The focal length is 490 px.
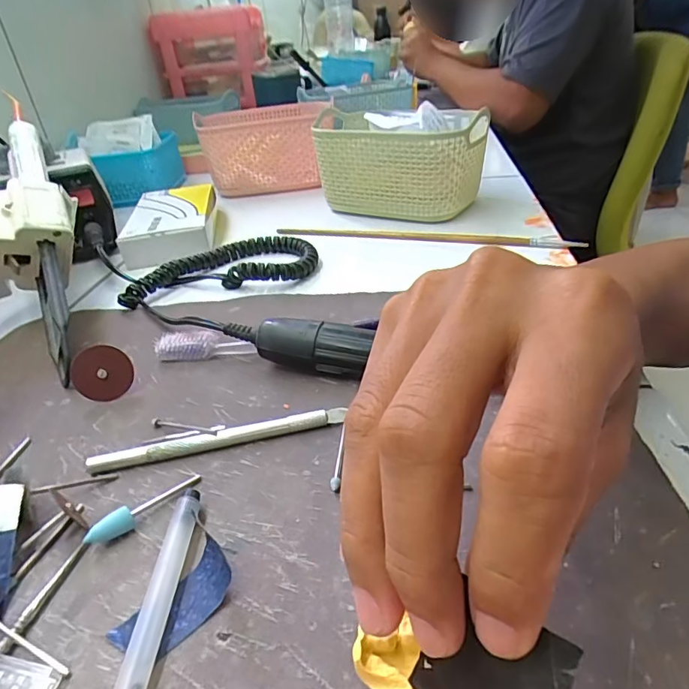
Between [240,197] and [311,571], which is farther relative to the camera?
[240,197]

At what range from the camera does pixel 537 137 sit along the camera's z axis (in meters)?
0.97

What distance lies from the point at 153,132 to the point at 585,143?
0.83 meters

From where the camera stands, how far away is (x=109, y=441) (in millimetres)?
253

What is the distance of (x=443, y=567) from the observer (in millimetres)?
104

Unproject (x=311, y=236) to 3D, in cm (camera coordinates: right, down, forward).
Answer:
(-3.1, -10.4, 47.3)

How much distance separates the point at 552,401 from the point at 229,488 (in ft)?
0.54

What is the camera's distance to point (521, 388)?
0.331 ft

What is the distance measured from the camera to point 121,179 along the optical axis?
0.59 m

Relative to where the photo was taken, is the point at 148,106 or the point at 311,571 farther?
the point at 148,106

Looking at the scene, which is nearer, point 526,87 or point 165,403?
point 165,403

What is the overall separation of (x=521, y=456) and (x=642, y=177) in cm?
114.6

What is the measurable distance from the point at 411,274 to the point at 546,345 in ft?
1.20

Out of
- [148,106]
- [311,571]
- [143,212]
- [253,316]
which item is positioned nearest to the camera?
[311,571]

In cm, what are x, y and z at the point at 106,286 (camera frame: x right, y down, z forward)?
(-20.5, -5.0, 42.5)

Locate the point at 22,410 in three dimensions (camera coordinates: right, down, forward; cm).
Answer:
(-18.5, 3.8, 28.3)

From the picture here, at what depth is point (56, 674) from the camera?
0.520ft

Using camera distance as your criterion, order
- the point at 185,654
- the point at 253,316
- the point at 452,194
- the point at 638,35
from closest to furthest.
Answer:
the point at 185,654 < the point at 253,316 < the point at 452,194 < the point at 638,35

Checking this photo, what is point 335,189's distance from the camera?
1.638 ft

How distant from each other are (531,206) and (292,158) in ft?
0.91

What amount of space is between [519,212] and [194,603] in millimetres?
444

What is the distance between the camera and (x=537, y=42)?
841 mm

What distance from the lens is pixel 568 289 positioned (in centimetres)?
11.3
